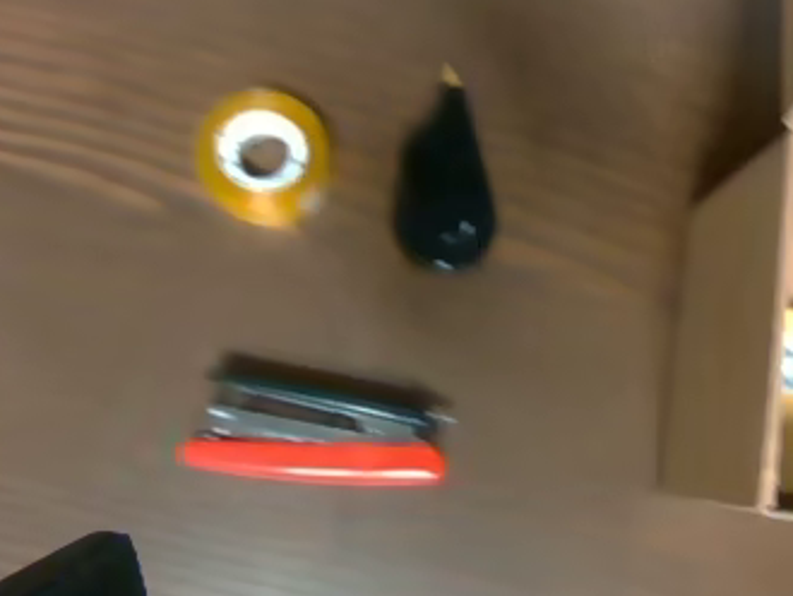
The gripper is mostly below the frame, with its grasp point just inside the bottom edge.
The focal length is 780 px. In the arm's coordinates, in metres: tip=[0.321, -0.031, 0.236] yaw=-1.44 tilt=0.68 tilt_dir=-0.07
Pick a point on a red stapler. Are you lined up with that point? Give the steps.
Red stapler: pixel (315, 436)
Going straight down, the gripper lands at: (399, 499)
Offset right in the image ≈ -0.036 m
Offset up in the image ≈ 0.026 m
Image right, in the arm's axes = (cos(yaw), sin(yaw)) = (cos(-1.44), sin(-1.44)) = (0.130, -0.991)
Image up, in the arm's axes = (-sin(yaw), cos(yaw)) = (0.991, 0.130)
Move = offset right × image right + offset up × image up = -0.036 × (0.130, -0.991) + 0.026 × (0.991, 0.130) = (0.021, 0.039) m
Goal = tip + move = (0.321, -0.031) + (0.021, 0.039) = (0.342, 0.008) m
Length of the move = √(0.021² + 0.039²) = 0.044 m
Lined up (within 0.02 m)? 0.044 ≥ 0.02, so no
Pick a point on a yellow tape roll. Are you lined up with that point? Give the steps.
Yellow tape roll: pixel (260, 155)
Going straight down, the gripper lands at: (399, 499)
Offset right in the image ≈ -0.067 m
Offset up in the image ≈ 0.149 m
Image right, in the arm's axes = (cos(yaw), sin(yaw)) = (cos(-1.44), sin(-1.44)) = (0.130, -0.991)
Image up, in the arm's axes = (-sin(yaw), cos(yaw)) = (0.991, 0.130)
Move = offset right × image right + offset up × image up = -0.067 × (0.130, -0.991) + 0.149 × (0.991, 0.130) = (0.139, 0.086) m
Goal = tip + move = (0.321, -0.031) + (0.139, 0.086) = (0.460, 0.055) m
Length of the move = √(0.139² + 0.086²) = 0.163 m
Lined up (within 0.02 m)? 0.163 ≥ 0.02, so no
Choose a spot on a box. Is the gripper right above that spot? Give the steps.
Box: pixel (724, 340)
Going straight down, the gripper lands at: (399, 499)
Offset right in the image ≈ 0.121 m
Offset up in the image ≈ 0.063 m
Image right, in the arm's axes = (cos(yaw), sin(yaw)) = (cos(-1.44), sin(-1.44)) = (0.130, -0.991)
Image up, in the arm's axes = (-sin(yaw), cos(yaw)) = (0.991, 0.130)
Move = offset right × image right + offset up × image up = 0.121 × (0.130, -0.991) + 0.063 × (0.991, 0.130) = (0.078, -0.112) m
Goal = tip + move = (0.321, -0.031) + (0.078, -0.112) = (0.399, -0.143) m
Length of the move = √(0.078² + (-0.112)²) = 0.136 m
Lined up (within 0.02 m)? 0.136 ≥ 0.02, so no
